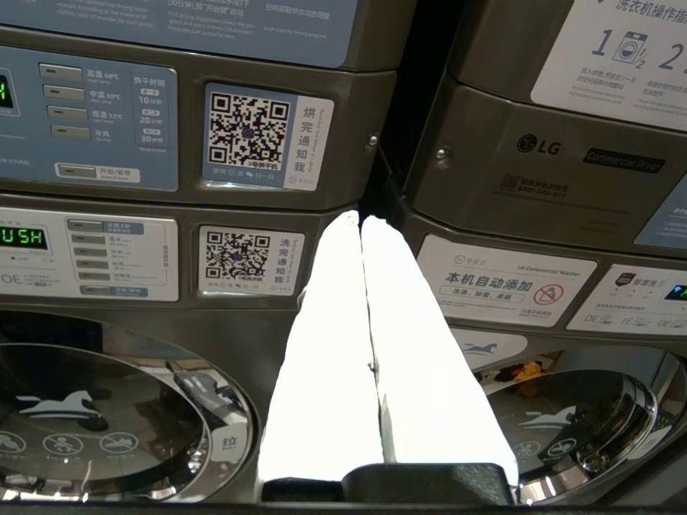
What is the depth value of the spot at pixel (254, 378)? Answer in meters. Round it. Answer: 0.59 m
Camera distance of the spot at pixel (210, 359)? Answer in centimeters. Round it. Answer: 55 cm
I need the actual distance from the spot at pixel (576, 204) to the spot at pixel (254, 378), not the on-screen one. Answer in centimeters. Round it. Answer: 42 cm
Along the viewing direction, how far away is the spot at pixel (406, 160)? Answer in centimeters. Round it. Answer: 47 cm
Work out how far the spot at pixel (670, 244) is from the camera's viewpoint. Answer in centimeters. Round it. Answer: 51 cm
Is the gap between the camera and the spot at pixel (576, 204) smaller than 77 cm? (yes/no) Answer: Yes
